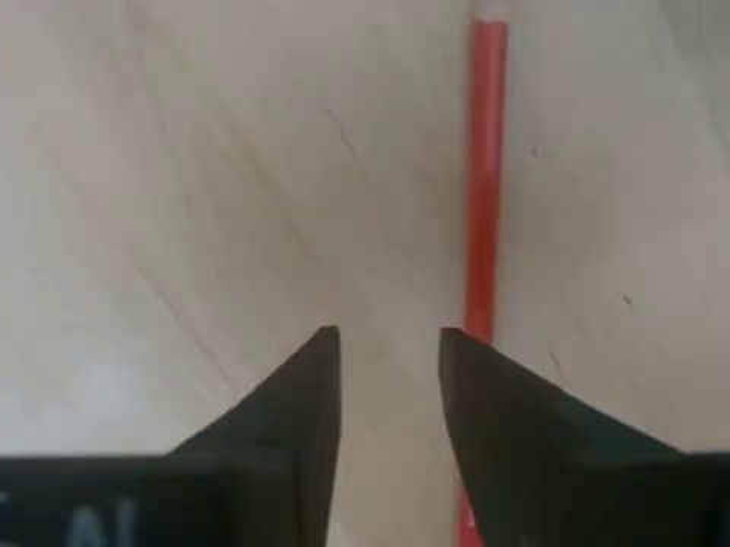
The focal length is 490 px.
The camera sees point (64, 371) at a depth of 14.7 centimetres.
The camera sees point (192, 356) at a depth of 14.2 centimetres.
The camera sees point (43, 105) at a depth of 12.4 centimetres.
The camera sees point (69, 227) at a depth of 13.3 centimetres.
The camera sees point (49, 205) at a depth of 13.1 centimetres.
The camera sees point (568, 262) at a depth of 12.7 centimetres.
